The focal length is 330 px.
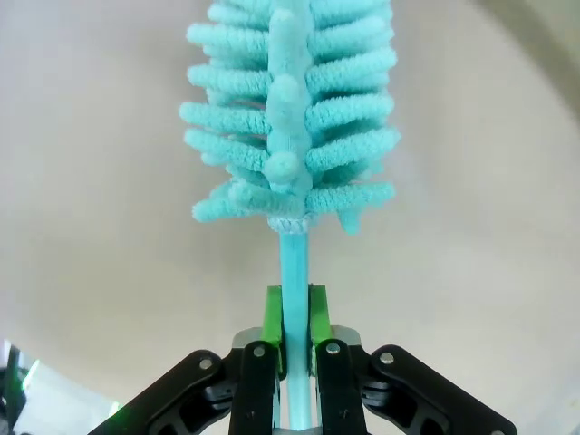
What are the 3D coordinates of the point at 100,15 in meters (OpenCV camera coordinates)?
(-0.117, -0.127, 0.150)

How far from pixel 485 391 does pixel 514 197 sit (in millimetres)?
240

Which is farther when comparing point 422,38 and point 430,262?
point 430,262

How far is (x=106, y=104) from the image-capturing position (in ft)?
0.560

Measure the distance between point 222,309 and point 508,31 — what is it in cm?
29.3

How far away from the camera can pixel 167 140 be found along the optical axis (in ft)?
0.600

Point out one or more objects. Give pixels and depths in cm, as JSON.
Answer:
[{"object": "teal chenille duster", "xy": [290, 127], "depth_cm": 9.9}]

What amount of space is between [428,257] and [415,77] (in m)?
0.126

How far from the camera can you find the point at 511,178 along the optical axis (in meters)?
0.209

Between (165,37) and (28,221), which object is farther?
(28,221)

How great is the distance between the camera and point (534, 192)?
21.5cm

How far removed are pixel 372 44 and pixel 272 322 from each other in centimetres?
11.1

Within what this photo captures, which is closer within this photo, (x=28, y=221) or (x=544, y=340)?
(x=28, y=221)

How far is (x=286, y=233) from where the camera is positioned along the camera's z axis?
0.118 metres

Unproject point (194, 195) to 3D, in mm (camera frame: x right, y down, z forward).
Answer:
(-59, -17, 196)

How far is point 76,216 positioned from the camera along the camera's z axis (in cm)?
19.4

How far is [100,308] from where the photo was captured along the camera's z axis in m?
0.221

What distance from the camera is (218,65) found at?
0.349ft
